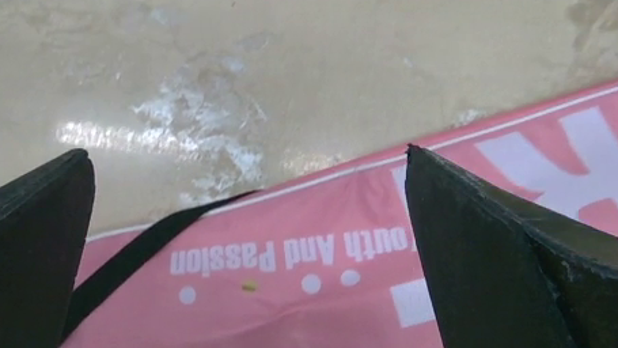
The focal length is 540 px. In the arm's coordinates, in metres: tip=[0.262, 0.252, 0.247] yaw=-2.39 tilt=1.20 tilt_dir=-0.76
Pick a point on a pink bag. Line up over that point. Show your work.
Pink bag: at (288, 295)
Spot straight below the gripper: (299, 223)
Gap right in the picture ~ -0.008 m
Gap up in the picture ~ -0.043 m
Picture right, in the arm's axes = (cos(yaw), sin(yaw)) = (cos(-2.39), sin(-2.39)) = (-0.731, -0.683)
Picture up, in the arm's axes = (-sin(yaw), cos(yaw)) = (0.683, -0.731)
Move = gap right * picture right + gap up * picture up = -0.008 * (-0.731, -0.683) + (-0.043) * (0.683, -0.731) = (-0.024, 0.037) m
Goal = tip + move = (0.262, 0.252) + (-0.024, 0.037) = (0.238, 0.289) m
Length of the move = sqrt((-0.024)**2 + 0.037**2) = 0.044 m
Lined up already (within 0.02 m)? 0.044 >= 0.02, so no
